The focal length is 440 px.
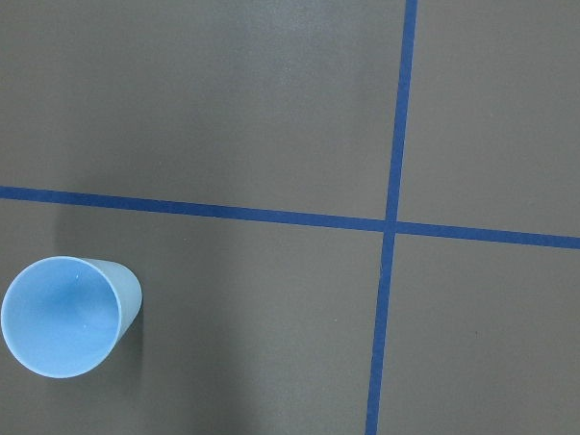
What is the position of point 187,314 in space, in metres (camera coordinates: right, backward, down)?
(-0.085, -0.368, 0.080)

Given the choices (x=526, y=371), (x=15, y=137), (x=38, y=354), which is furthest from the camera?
(x=526, y=371)

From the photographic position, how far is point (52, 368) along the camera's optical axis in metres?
0.291

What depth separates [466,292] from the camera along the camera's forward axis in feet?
1.243

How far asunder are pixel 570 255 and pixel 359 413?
22.7cm

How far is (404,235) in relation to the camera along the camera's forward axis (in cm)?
37.5

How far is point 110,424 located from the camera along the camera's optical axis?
1.204 feet

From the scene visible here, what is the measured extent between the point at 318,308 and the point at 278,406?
0.291 feet

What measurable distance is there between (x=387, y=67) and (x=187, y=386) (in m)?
0.314

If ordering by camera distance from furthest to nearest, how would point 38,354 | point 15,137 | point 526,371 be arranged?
point 526,371 > point 15,137 > point 38,354

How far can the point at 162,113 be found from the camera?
0.363m

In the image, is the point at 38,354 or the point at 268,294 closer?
the point at 38,354

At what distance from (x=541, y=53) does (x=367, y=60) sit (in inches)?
5.91

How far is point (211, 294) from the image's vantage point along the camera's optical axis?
36.9 cm

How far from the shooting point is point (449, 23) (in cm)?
37.3

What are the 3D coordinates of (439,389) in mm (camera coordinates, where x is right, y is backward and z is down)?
(127, -379, 147)

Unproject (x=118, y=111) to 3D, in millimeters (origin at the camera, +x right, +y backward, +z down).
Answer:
(-140, -362, -87)

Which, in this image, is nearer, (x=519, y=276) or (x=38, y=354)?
(x=38, y=354)

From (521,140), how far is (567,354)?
19.0cm

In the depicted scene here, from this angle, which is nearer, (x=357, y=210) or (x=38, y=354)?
(x=38, y=354)

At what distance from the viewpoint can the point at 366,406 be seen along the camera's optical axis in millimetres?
376

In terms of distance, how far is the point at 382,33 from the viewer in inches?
14.58

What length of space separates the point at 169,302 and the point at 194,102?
16.6 cm
